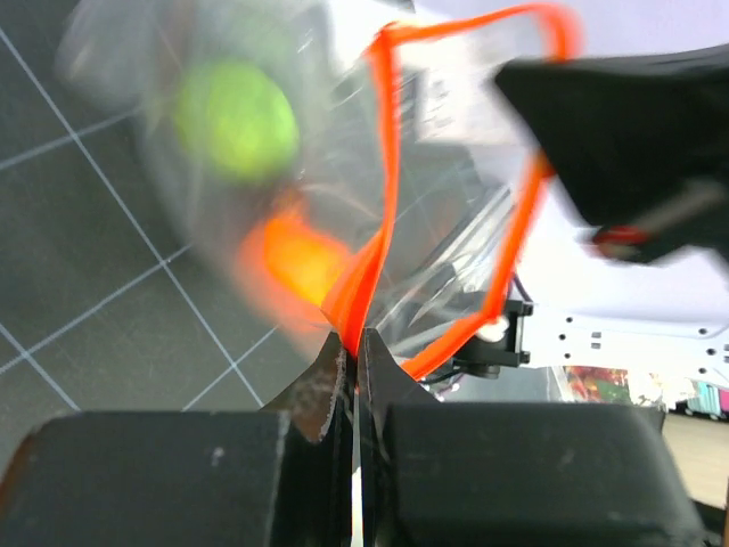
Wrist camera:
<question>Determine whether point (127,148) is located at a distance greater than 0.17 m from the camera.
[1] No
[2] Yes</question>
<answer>[2] Yes</answer>
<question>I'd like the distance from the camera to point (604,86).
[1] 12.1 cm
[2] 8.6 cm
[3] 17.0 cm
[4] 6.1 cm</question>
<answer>[3] 17.0 cm</answer>
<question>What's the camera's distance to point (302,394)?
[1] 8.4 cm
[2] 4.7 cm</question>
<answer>[1] 8.4 cm</answer>
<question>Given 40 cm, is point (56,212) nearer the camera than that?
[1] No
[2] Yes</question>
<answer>[2] Yes</answer>
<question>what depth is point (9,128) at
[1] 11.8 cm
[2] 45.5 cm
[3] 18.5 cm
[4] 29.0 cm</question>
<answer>[4] 29.0 cm</answer>
